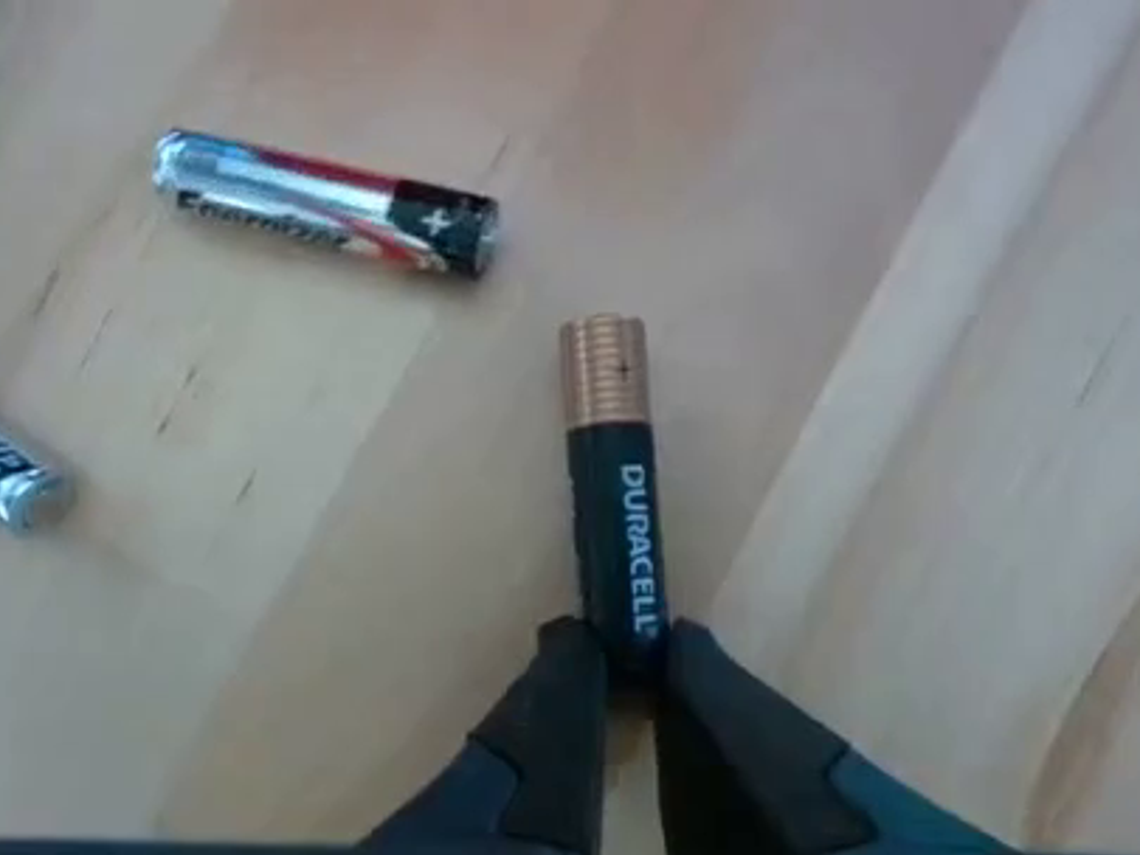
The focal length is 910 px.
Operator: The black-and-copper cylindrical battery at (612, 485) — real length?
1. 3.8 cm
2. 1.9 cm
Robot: 1.
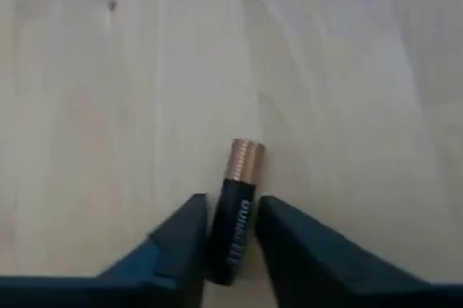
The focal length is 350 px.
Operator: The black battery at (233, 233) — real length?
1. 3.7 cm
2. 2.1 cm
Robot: 1.
